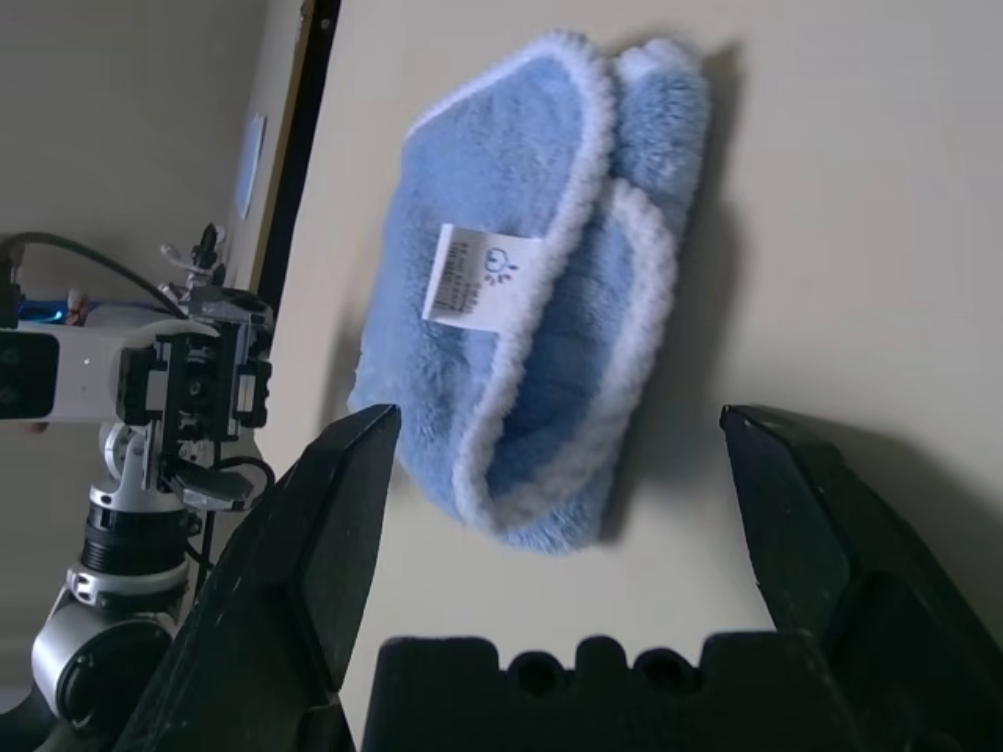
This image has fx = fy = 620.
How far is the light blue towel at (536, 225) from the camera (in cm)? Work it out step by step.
Physical size ~ 13.2 cm
Endpoints: (473, 525), (576, 37)
Apparent size = sqrt((576 - 473)**2 + (525 - 37)**2) = 499 px
Depth = focal length * physical size / apparent size = 620 * 13.2 / 499 = 16.4 cm
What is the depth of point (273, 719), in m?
0.073
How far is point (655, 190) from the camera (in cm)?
14.6
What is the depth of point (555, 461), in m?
0.153
